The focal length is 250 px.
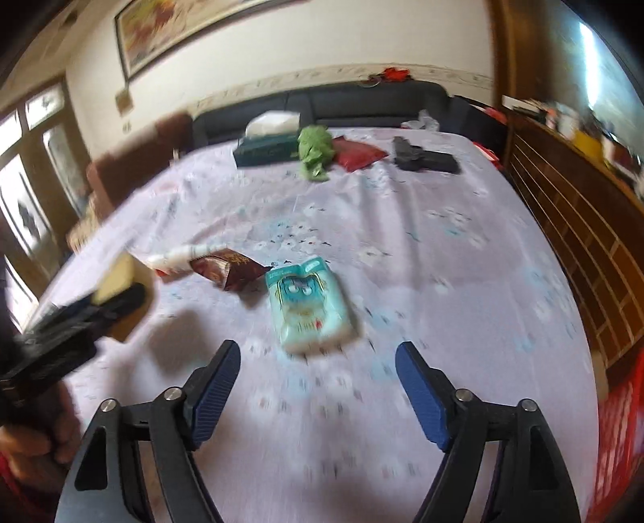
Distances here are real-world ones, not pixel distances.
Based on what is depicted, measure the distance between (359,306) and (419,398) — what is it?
0.122 metres

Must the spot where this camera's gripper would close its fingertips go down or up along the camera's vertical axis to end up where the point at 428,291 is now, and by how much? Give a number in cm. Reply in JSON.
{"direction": "up", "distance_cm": 2.5}

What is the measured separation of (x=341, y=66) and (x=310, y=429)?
180.2cm

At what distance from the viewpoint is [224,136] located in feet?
4.812

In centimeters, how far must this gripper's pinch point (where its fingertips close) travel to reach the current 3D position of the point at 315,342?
4.5

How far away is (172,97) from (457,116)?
221.3 cm

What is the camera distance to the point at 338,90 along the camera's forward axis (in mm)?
1159

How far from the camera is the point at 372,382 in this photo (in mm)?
156

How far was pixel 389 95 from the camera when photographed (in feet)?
3.567

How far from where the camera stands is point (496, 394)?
0.416 ft

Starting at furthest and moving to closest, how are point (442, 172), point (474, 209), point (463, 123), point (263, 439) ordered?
1. point (463, 123)
2. point (442, 172)
3. point (474, 209)
4. point (263, 439)

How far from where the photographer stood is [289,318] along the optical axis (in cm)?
17.8

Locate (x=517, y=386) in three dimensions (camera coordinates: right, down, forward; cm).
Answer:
(14.7, 7.9, 12.5)

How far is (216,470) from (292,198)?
331 millimetres

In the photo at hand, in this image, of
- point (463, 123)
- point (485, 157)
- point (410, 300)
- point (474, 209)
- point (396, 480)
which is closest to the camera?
point (396, 480)

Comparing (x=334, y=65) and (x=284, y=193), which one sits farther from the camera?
(x=334, y=65)

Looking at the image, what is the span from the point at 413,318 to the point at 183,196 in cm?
47.3

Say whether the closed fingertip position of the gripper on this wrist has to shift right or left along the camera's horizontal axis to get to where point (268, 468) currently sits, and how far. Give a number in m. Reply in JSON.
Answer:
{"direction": "left", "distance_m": 0.033}

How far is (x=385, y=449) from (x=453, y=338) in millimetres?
96

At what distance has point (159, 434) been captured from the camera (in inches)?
1.98

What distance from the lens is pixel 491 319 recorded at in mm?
168

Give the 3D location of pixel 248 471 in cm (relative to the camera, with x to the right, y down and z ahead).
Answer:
(-4.6, 12.7, 12.1)

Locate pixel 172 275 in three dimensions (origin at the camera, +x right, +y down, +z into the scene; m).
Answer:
(-0.177, -0.004, 0.266)

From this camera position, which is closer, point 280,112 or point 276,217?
point 276,217

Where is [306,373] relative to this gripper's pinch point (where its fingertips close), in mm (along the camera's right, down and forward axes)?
(-9, 32, 39)

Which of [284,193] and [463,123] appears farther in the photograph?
[463,123]

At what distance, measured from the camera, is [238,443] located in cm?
13.5
